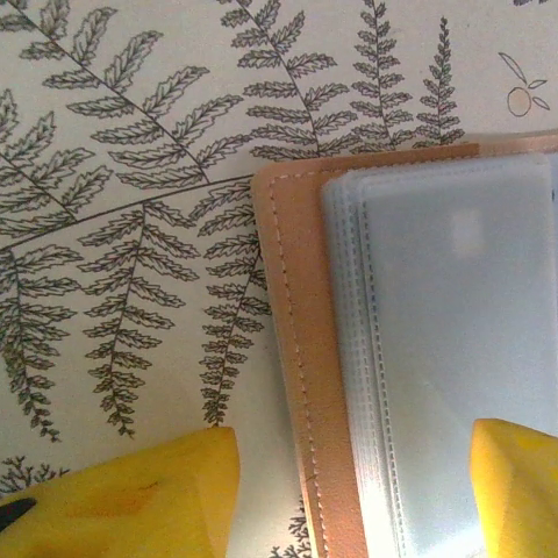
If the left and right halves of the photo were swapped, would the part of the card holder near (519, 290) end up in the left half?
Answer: yes
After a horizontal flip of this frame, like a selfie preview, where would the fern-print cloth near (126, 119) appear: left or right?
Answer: right
